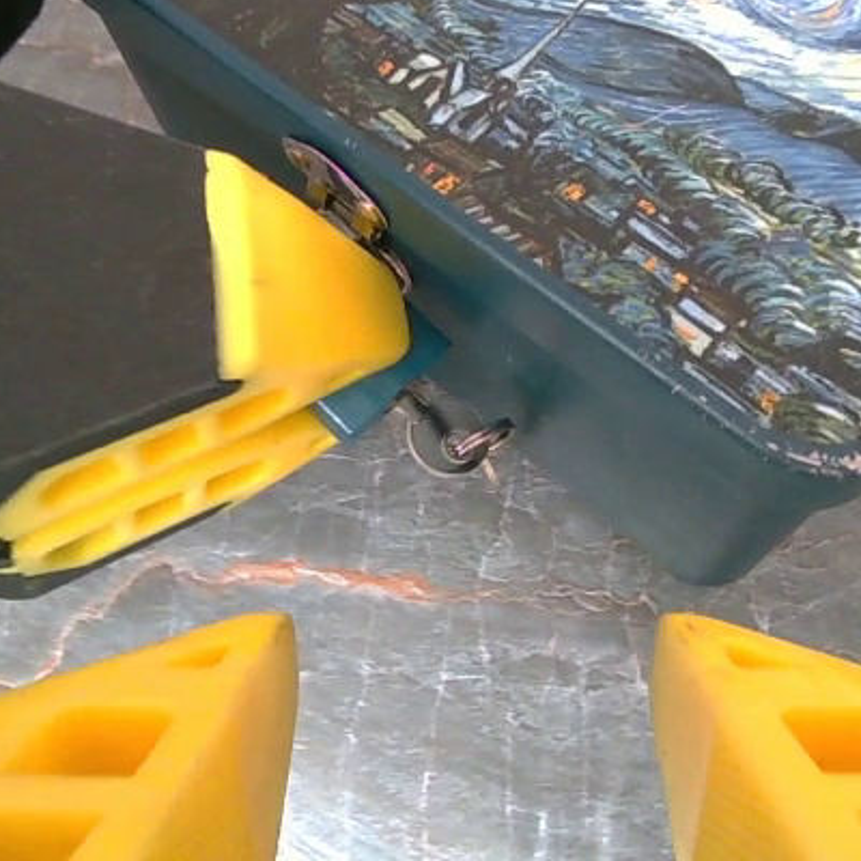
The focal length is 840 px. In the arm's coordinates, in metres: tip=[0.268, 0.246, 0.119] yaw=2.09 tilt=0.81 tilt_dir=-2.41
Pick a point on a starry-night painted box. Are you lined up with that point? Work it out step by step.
Starry-night painted box: pixel (745, 151)
Going straight down, the gripper lands at: (577, 641)
Error right in the picture ≈ 0.037 m
Error up in the picture ≈ 0.069 m
Picture right, in the arm's axes = (cos(yaw), sin(yaw)) = (cos(2.09), sin(2.09)) = (-0.496, 0.868)
Picture up, in the arm's axes = (-sin(yaw), cos(yaw)) = (-0.868, -0.496)
Move = error right × picture right + error up × picture up = 0.037 × (-0.496, 0.868) + 0.069 × (-0.868, -0.496) = (-0.078, -0.002) m
Goal = tip + move = (0.268, 0.246) + (-0.078, -0.002) = (0.190, 0.244) m
Length of the move = √((-0.078)² + (-0.002)²) = 0.078 m
Lined up (within 0.02 m)? 0.078 ≥ 0.02, so no
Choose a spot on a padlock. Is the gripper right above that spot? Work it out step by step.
Padlock: pixel (382, 392)
Going straight down, the gripper lands at: (577, 641)
Error right in the picture ≈ -0.022 m
Error up in the picture ≈ 0.039 m
Picture right, in the arm's axes = (cos(yaw), sin(yaw)) = (cos(2.09), sin(2.09)) = (-0.496, 0.868)
Picture up, in the arm's axes = (-sin(yaw), cos(yaw)) = (-0.868, -0.496)
Move = error right × picture right + error up × picture up = -0.022 × (-0.496, 0.868) + 0.039 × (-0.868, -0.496) = (-0.023, -0.038) m
Goal = tip + move = (0.268, 0.246) + (-0.023, -0.038) = (0.245, 0.208) m
Length of the move = √((-0.023)² + (-0.038)²) = 0.044 m
Lined up (within 0.02 m)? 0.044 ≥ 0.02, so no
